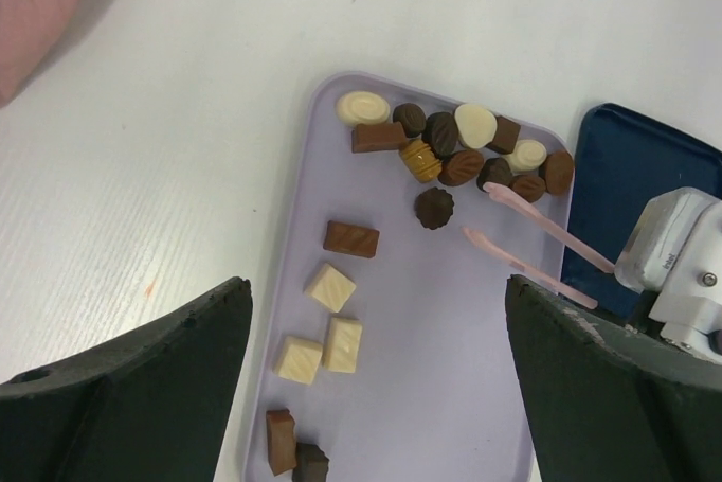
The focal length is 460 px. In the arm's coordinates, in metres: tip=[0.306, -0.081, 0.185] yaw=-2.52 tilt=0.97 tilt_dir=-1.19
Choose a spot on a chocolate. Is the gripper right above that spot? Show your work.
Chocolate: pixel (348, 238)
Spot straight below the gripper: (298, 270)
Gap right in the picture ≈ 0.032 m
Gap up in the picture ≈ 0.020 m
Picture right, in the arm's axes = (cos(yaw), sin(yaw)) = (cos(-2.52), sin(-2.52)) = (-0.813, -0.582)
Picture up, in the arm's axes = (-sin(yaw), cos(yaw)) = (0.582, -0.813)
Move = gap right * picture right + gap up * picture up = 0.032 * (-0.813, -0.582) + 0.020 * (0.582, -0.813) = (-0.014, -0.035) m
Target = tip + move = (0.306, -0.081) + (-0.014, -0.035) = (0.292, -0.116) m
Length of the move = sqrt((-0.014)^2 + (-0.035)^2) = 0.038 m
Lined up (within 0.02 m)? 0.038 >= 0.02, so no
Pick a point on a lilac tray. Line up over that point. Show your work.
Lilac tray: pixel (417, 418)
Spot straight below the gripper: (298, 270)
Gap right in the picture ≈ 0.087 m
Gap up in the picture ≈ -0.112 m
Picture right, in the arm's axes = (cos(yaw), sin(yaw)) = (cos(-2.52), sin(-2.52)) = (-0.813, -0.582)
Picture up, in the arm's axes = (-sin(yaw), cos(yaw)) = (0.582, -0.813)
Move = gap right * picture right + gap up * picture up = 0.087 * (-0.813, -0.582) + (-0.112) * (0.582, -0.813) = (-0.136, 0.040) m
Target = tip + move = (0.306, -0.081) + (-0.136, 0.040) = (0.170, -0.041) m
Length of the move = sqrt((-0.136)^2 + 0.040^2) = 0.142 m
Already lined up (within 0.02 m)? 0.142 >= 0.02, so no
